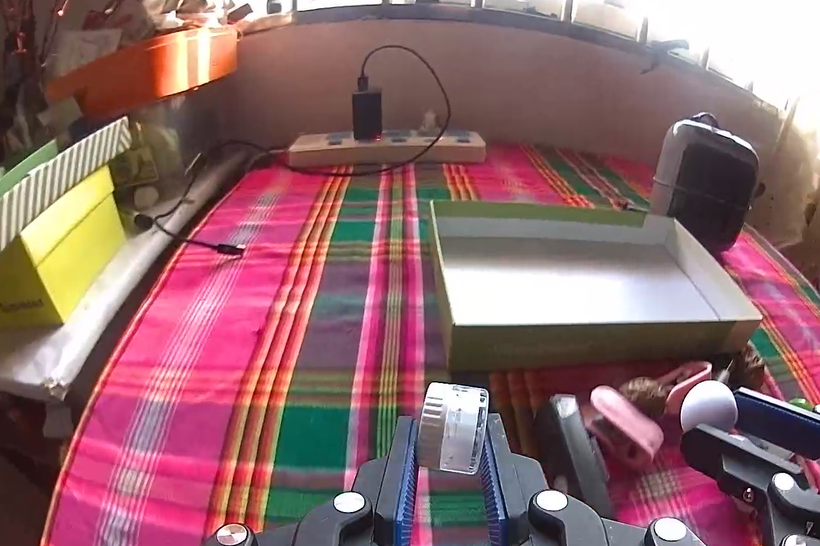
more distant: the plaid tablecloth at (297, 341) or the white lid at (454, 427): the plaid tablecloth
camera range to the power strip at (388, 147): 44.2 cm
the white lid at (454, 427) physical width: 1.9 cm
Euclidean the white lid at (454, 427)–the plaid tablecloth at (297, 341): 15.5 cm
